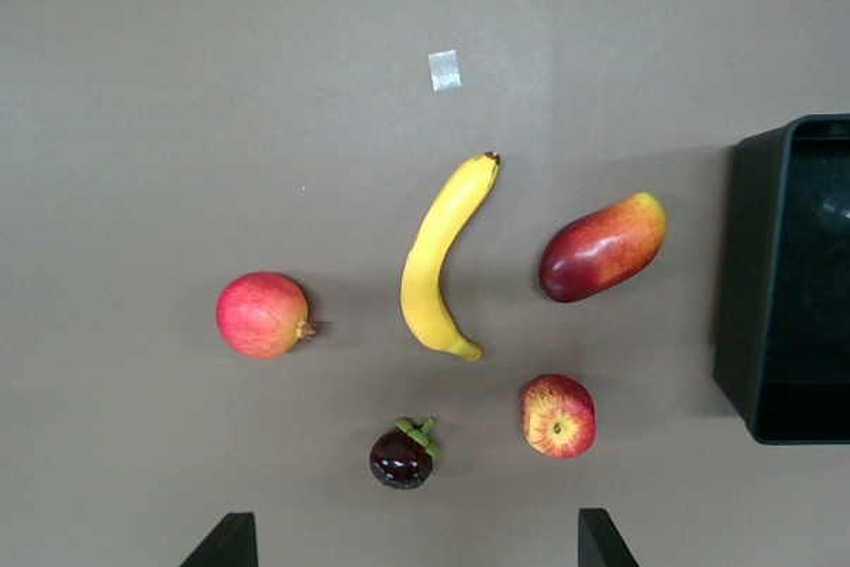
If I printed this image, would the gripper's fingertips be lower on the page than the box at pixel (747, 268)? yes
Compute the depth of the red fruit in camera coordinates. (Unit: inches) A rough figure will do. 18 inches
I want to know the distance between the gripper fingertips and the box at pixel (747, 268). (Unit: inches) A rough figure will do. 15 inches
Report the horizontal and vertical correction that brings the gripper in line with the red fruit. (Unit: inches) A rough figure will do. 6 inches left / 1 inch up
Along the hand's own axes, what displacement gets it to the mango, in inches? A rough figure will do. 5 inches right / 4 inches up / 11 inches forward
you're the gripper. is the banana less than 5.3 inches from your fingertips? no
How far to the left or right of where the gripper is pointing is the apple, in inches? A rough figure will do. 4 inches right
